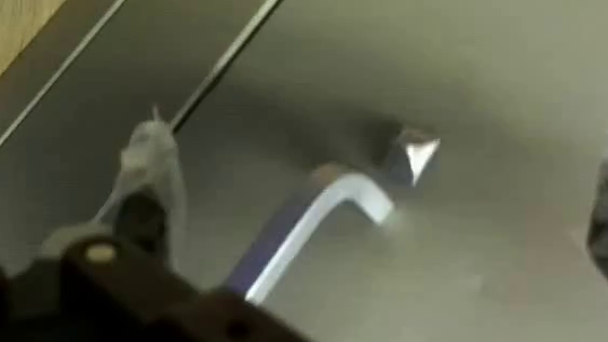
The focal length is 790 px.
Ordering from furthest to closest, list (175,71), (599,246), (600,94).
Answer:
(175,71)
(600,94)
(599,246)

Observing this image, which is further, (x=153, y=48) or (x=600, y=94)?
(x=153, y=48)

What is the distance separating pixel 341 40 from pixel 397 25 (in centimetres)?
2.0

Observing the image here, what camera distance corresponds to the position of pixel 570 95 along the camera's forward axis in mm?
238

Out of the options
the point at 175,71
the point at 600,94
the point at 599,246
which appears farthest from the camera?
the point at 175,71

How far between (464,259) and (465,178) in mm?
26

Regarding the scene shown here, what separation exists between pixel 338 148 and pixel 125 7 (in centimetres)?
13.8

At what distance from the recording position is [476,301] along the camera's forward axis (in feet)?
0.707

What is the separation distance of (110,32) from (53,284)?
0.241 metres

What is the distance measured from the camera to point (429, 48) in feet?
0.872

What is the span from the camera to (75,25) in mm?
348

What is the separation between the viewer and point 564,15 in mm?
254

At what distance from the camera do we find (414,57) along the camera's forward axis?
0.266 metres

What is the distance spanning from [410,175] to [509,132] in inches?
1.24

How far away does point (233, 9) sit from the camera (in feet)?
1.020

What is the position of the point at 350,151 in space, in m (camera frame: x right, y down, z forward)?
(0.014, -0.007, 0.256)

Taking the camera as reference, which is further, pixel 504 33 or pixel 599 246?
pixel 504 33

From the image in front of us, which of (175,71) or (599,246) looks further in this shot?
(175,71)

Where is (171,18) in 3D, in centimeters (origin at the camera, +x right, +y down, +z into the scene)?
(-5.6, -6.4, 32.3)

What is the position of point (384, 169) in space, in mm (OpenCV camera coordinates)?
(24, -1, 245)

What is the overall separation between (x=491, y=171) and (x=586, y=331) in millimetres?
52

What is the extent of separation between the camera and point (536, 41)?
0.827 ft

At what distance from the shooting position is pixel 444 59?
261mm
